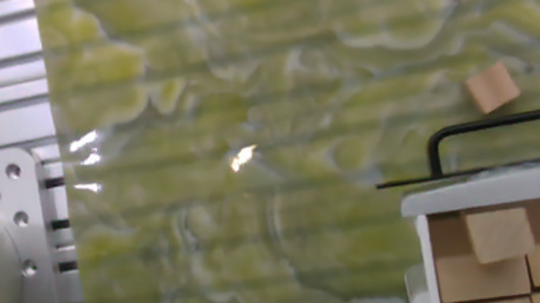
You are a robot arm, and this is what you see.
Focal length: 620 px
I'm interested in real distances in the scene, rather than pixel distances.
Distance (the point at (x=7, y=249), the point at (x=490, y=100)) - 43.7 cm
the point at (x=463, y=166) depth estimate - 52.0 cm
the point at (x=53, y=170) to the point at (x=463, y=166) dist - 36.6 cm
the point at (x=7, y=249)/the point at (x=453, y=195) farther from lens - the point at (x=7, y=249)
the point at (x=453, y=195) distance from the point at (x=175, y=224) - 29.1 cm
camera-nearest of the point at (x=490, y=100) and the point at (x=53, y=170) - the point at (x=490, y=100)
